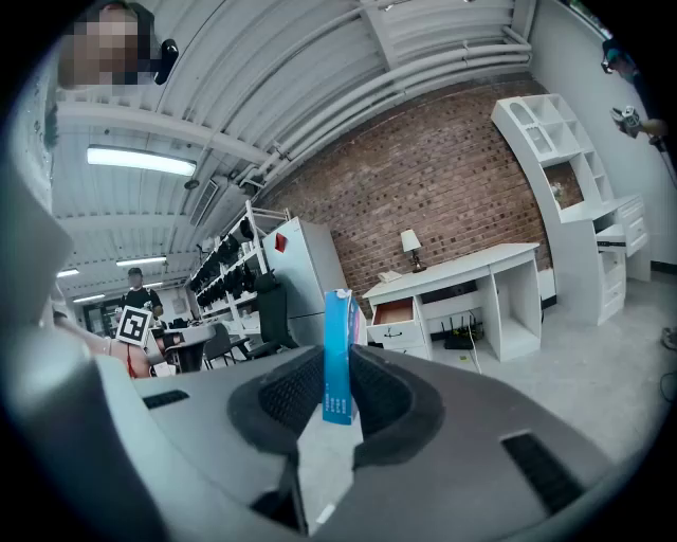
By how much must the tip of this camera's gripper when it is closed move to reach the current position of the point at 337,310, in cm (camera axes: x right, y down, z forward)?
(0.7, -2.2, 1.0)

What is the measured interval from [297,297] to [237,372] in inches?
53.55

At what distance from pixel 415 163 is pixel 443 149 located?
32.0 cm

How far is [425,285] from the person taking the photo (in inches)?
36.77

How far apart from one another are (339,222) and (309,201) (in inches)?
20.68

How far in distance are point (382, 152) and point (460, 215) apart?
1004mm

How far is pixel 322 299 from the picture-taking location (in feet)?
4.12

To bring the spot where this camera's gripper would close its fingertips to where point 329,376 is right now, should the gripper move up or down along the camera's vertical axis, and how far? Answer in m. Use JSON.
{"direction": "down", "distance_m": 0.022}

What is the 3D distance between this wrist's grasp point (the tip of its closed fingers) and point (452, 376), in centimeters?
7.8

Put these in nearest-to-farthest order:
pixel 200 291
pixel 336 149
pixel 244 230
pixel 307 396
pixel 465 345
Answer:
pixel 307 396, pixel 465 345, pixel 244 230, pixel 336 149, pixel 200 291

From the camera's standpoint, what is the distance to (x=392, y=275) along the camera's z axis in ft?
4.51

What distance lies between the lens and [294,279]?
136.5cm

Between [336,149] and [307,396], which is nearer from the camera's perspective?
[307,396]

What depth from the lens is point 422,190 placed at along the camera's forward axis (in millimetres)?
1318

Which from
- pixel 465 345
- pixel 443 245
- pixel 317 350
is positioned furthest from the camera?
pixel 443 245

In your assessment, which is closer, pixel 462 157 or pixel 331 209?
pixel 462 157

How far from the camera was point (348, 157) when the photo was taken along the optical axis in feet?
5.29

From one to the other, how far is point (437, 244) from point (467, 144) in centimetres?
104.0

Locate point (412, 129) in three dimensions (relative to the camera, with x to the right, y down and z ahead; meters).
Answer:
(0.762, -1.430, 1.244)

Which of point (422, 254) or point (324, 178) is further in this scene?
point (324, 178)

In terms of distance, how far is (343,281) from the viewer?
1.69 metres

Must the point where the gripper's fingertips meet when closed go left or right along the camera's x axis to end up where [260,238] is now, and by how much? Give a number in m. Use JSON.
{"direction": "left", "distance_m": 0.813}

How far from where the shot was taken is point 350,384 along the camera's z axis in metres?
0.10

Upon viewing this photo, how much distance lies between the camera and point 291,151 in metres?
1.65

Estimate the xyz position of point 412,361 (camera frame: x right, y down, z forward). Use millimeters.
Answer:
(41, 51, 76)

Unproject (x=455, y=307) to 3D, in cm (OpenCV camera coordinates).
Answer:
(102.1, 33.8, 118.6)

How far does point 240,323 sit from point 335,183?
7.132ft
